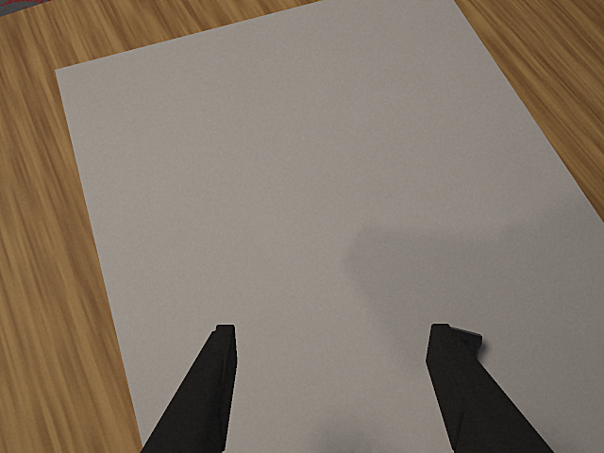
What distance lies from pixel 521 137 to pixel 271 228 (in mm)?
133

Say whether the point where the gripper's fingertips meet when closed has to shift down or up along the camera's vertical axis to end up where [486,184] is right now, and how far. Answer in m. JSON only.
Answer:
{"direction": "up", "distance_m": 0.055}

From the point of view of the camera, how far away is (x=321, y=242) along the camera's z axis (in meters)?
0.229

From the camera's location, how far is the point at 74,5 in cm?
28.6

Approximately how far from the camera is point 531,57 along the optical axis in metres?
0.279

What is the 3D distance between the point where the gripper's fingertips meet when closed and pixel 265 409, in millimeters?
64

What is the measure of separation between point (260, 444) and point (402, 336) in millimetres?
71

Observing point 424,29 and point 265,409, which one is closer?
point 265,409

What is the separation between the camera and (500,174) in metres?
0.246

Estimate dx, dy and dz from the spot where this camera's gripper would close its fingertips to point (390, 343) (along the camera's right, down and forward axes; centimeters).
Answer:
(2.7, 1.3, 5.9)

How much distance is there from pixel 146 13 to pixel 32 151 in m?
0.100

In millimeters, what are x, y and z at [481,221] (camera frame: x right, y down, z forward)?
(83, -2, 235)

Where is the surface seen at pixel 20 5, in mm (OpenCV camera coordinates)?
(-669, -525, 1216)

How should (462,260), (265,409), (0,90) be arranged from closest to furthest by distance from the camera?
(265,409)
(462,260)
(0,90)

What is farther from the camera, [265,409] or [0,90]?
[0,90]

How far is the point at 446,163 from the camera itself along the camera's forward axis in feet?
0.812

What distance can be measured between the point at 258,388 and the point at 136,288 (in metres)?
0.067

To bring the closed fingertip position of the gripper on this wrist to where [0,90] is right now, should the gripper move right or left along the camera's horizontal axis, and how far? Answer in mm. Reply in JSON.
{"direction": "left", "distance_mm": 163}

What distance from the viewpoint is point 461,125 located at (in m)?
0.257

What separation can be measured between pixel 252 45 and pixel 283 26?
0.071 feet

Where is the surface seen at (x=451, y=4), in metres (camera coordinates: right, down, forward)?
(0.085, -0.126, 0.291)

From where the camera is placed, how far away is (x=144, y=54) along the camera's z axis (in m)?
0.271

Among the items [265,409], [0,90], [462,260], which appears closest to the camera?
[265,409]

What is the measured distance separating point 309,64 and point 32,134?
0.469 ft

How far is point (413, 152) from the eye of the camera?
0.819 feet

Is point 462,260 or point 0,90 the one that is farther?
point 0,90

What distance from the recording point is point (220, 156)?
246mm
